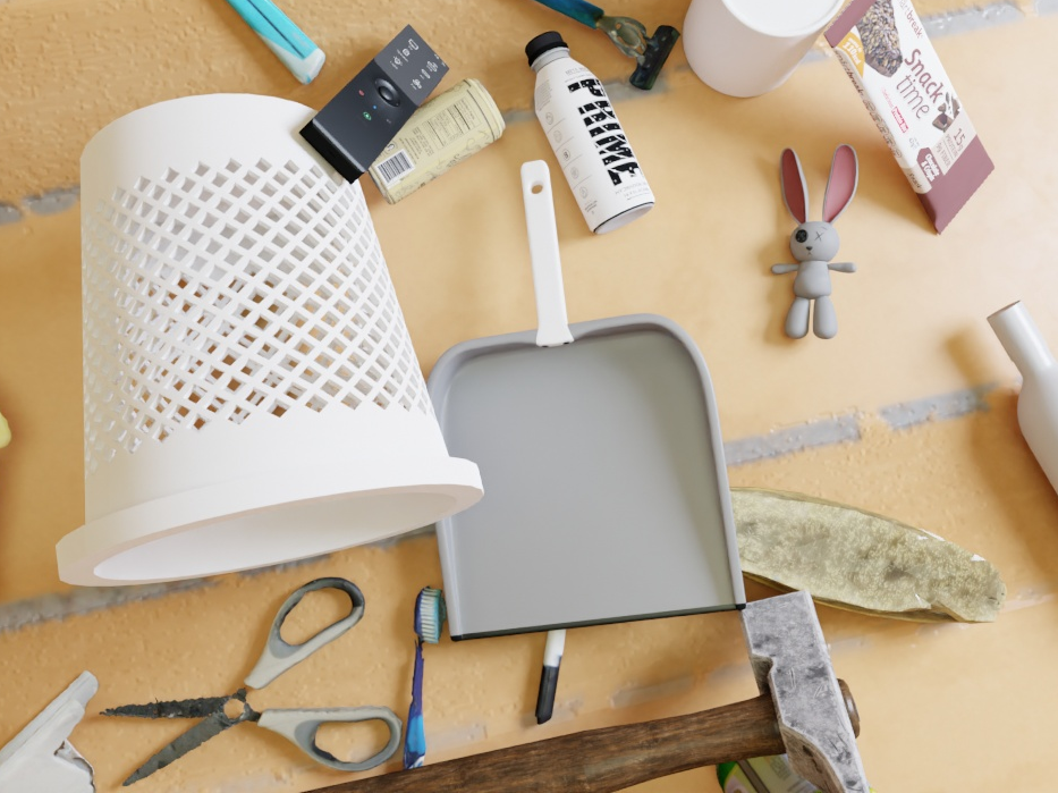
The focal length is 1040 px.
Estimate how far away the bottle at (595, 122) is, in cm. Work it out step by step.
Edge pixels: (540, 34), (628, 223)
Physical span across the line of sight ≈ 12.0 cm
Span in the image = √((628 - 540)² + (223 - 34)²) = 208 px
Depth = focal length · physical span / span in the image = 1040 · 12.0 / 208 = 60.0 cm
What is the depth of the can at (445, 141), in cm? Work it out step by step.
Edge pixels: (371, 178), (493, 100)
Physical span across the line of sight ≈ 8.3 cm
Span in the image = √((493 - 371)² + (178 - 100)²) = 145 px
Depth = focal length · physical span / span in the image = 1040 · 8.3 / 145 = 59.5 cm
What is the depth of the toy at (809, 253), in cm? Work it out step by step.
Edge pixels: (836, 148), (834, 337)
Physical span across the line of sight ≈ 11.0 cm
Span in the image = √((836 - 834)² + (337 - 148)²) = 189 px
Depth = focal length · physical span / span in the image = 1040 · 11.0 / 189 = 60.5 cm
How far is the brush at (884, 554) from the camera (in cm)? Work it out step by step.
Edge pixels: (735, 528), (1004, 600)
Physical span across the line of sight ≈ 15.8 cm
Span in the image = √((1004 - 735)² + (600 - 528)²) = 278 px
Depth = focal length · physical span / span in the image = 1040 · 15.8 / 278 = 59.1 cm
